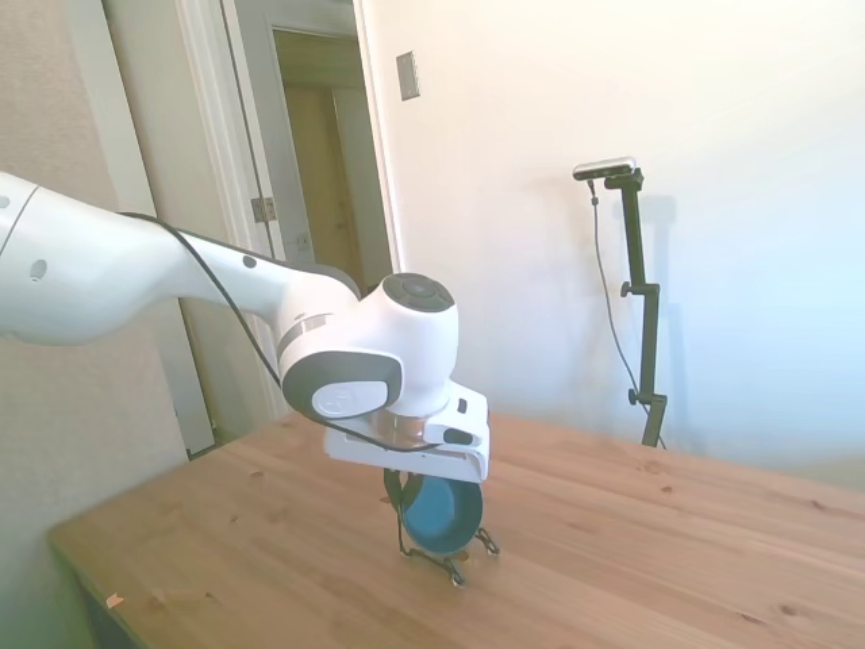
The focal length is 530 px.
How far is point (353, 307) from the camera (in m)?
0.491
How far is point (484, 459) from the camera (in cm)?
59.1
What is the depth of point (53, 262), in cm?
34.6
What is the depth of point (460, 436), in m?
0.563
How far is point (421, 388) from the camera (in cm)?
52.1
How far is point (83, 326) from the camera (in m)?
0.374
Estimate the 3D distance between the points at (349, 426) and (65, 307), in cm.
31.4
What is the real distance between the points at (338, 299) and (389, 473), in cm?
24.4
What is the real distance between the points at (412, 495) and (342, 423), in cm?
14.6
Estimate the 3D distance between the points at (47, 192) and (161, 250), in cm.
8.4
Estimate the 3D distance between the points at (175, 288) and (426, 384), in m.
0.248
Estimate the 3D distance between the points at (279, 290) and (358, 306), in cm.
10.5
